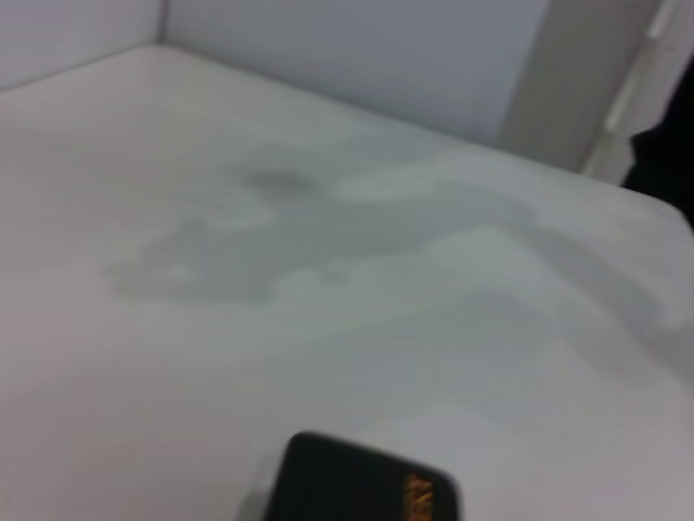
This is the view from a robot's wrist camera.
1. Along the viewing direction, how far away is the spot at pixel (267, 18)? Answer in centimetres. Reply in plain English.
Depth: 71.4 cm.
2. Along the viewing direction, how far away is the spot at pixel (663, 317)? Answer in centimetres. Reply in plain English.
Depth: 45.1 cm.
3. Along the viewing direction, how far away is the spot at pixel (635, 220)? Answer in centimetres. Reply in plain English.
Depth: 60.2 cm.
4. Along the viewing direction, how far away is the spot at pixel (525, 390)? Answer in centimetres. Reply in plain English.
Depth: 34.4 cm.
5. Along the viewing direction, how far away is the spot at pixel (321, 277)? Answer in centimetres. Reply in plain English.
Depth: 39.4 cm.
